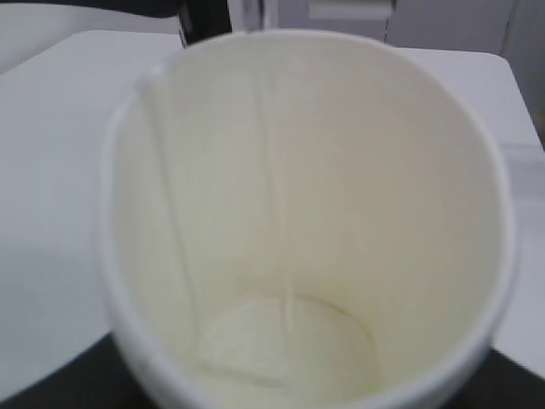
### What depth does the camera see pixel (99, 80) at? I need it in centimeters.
approximately 50 centimeters

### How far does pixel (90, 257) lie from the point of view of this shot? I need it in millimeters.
approximately 291 millimeters

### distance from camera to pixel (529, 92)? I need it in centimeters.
approximately 148 centimeters

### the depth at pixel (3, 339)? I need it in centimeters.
approximately 25 centimeters

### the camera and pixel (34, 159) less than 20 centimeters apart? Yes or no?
no

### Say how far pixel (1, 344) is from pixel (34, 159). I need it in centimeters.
approximately 18 centimeters

